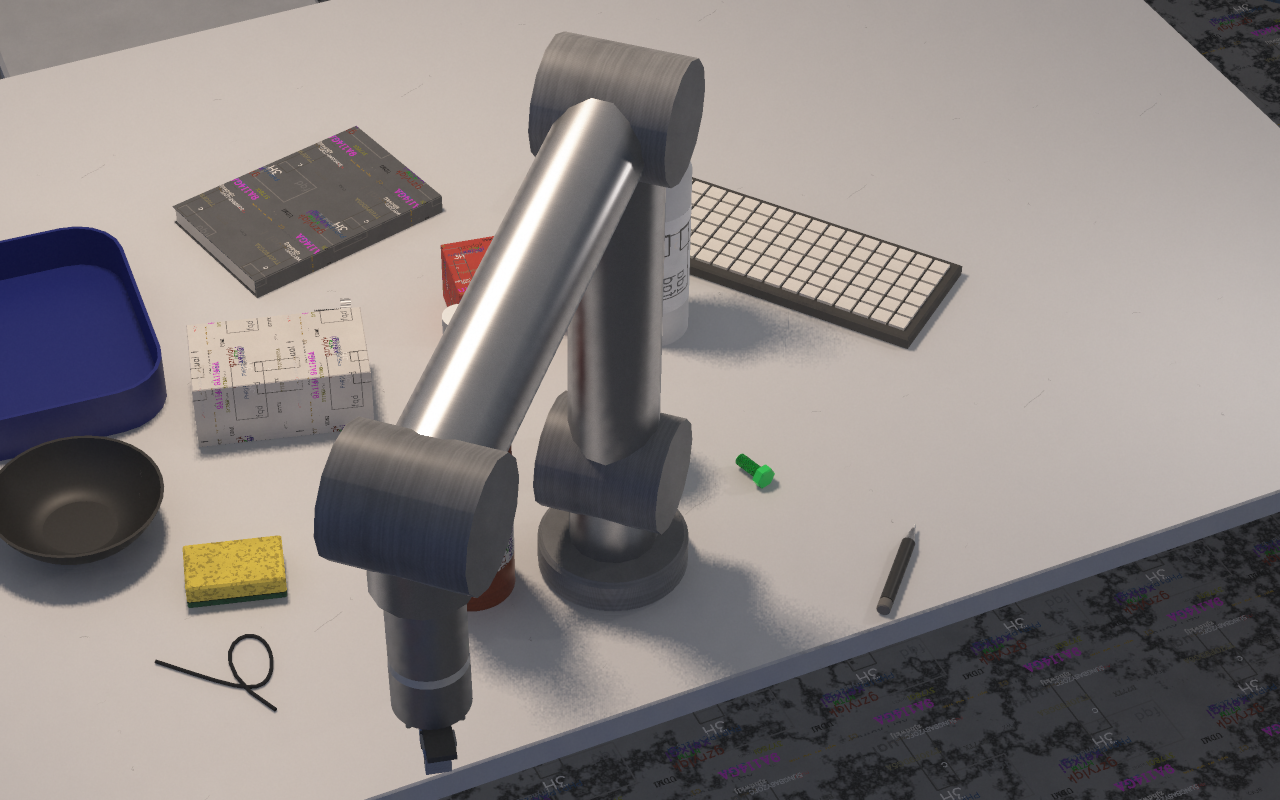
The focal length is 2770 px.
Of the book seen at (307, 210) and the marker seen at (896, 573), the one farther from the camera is the book.
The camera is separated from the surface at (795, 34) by 3.06 m.
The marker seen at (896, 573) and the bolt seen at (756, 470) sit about 0.17 m from each other.
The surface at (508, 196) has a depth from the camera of 2.83 m.
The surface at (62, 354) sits 2.64 m from the camera.
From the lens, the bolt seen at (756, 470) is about 2.50 m away.
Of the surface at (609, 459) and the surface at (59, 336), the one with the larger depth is the surface at (59, 336).
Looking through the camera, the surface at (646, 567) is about 2.38 m away.
